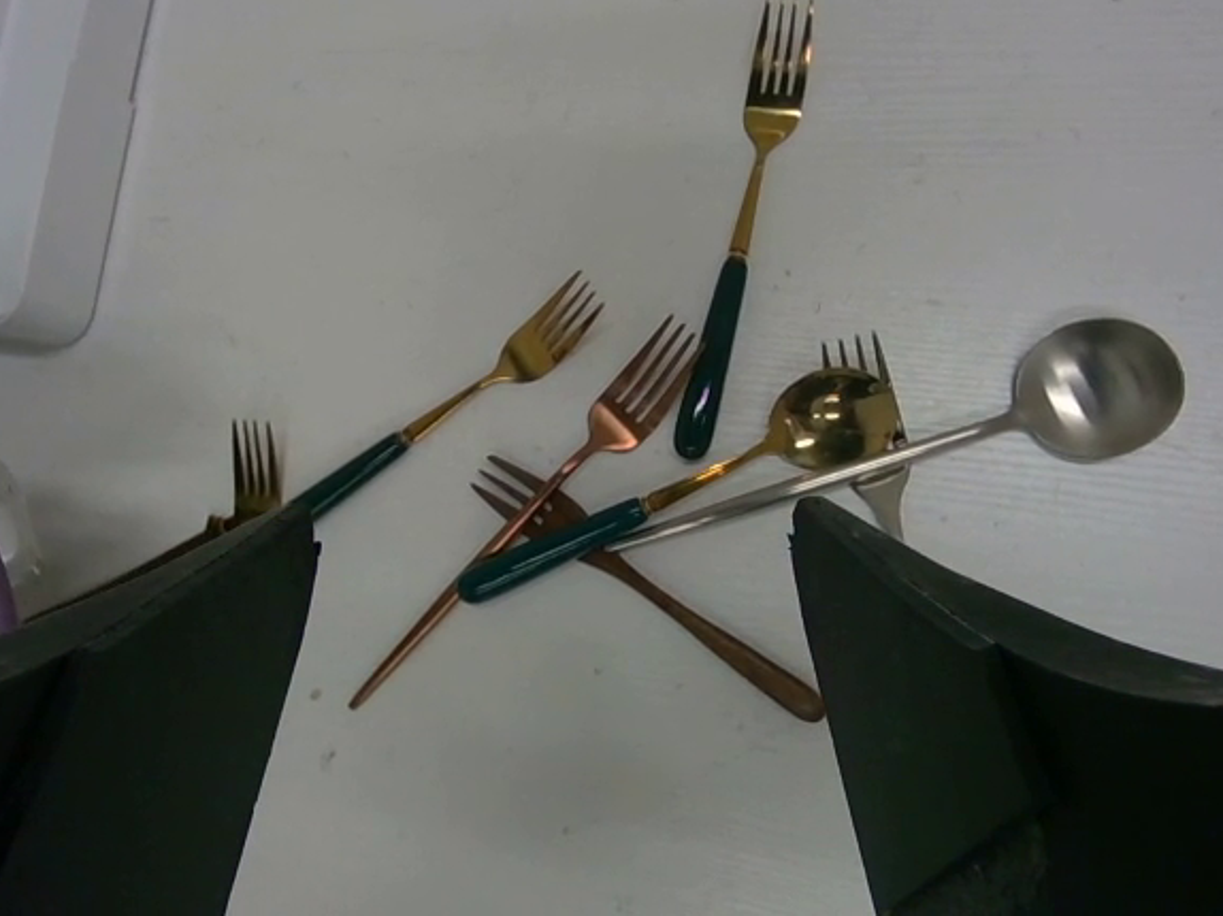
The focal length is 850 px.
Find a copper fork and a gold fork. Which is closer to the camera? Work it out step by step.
Copper fork: at (787, 691), depth ≈ 31.2 cm
Gold fork: at (774, 107), depth ≈ 35.0 cm
Comparison: 31.2 < 35.0
Answer: copper fork
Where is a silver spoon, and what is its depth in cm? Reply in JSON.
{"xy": [1100, 382], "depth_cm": 28.6}
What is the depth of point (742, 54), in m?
0.360
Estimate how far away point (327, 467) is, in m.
0.383
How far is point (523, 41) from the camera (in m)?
0.390
